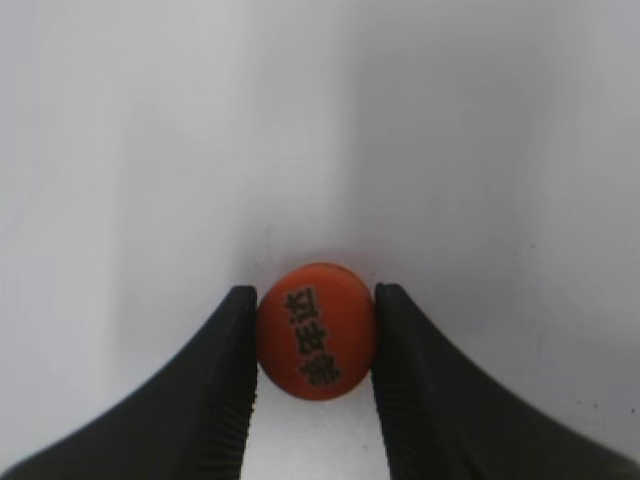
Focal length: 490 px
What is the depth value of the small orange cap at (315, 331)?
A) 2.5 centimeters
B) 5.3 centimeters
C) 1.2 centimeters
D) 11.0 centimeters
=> D
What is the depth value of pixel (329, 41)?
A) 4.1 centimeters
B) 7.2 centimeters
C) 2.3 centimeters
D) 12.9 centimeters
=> D
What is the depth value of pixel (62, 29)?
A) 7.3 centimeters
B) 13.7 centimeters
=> B
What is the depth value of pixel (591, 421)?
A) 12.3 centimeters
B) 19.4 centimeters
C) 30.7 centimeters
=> A
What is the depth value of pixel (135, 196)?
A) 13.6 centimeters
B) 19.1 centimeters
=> A
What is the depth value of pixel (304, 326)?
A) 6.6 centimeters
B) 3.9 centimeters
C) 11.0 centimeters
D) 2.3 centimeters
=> C
